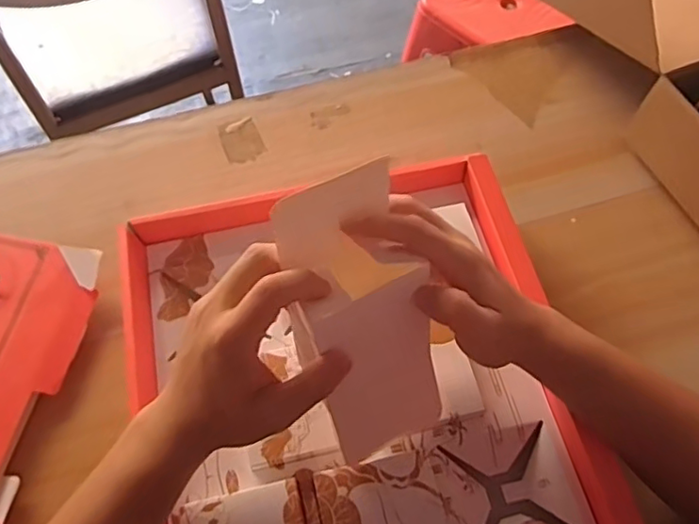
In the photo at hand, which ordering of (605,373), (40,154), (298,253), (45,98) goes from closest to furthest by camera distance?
1. (298,253)
2. (605,373)
3. (40,154)
4. (45,98)

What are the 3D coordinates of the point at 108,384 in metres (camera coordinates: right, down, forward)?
(-0.207, 0.105, 0.516)

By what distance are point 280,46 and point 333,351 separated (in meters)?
1.568

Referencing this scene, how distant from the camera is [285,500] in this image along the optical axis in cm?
43.4

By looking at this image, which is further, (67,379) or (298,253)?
(67,379)

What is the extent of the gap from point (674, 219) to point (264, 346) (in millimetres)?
419

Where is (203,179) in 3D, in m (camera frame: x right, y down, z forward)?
(-0.153, -0.086, 0.628)

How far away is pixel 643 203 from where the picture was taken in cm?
59.9

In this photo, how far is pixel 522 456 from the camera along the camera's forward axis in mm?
468

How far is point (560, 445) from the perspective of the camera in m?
0.459

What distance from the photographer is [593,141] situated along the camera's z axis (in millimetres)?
644

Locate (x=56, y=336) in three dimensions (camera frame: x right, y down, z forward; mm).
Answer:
(-258, 66, 527)

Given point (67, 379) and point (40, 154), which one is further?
point (40, 154)

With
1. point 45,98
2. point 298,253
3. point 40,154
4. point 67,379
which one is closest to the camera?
point 298,253

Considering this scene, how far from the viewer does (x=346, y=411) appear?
1.284ft

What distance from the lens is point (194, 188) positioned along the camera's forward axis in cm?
62.4

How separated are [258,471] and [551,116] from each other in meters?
0.480

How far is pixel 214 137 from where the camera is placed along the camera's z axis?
650 millimetres

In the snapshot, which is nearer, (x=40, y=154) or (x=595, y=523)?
(x=595, y=523)

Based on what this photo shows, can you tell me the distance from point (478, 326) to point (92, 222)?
0.417 meters

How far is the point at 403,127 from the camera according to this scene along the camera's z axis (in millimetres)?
665

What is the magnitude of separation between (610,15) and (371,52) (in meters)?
1.248
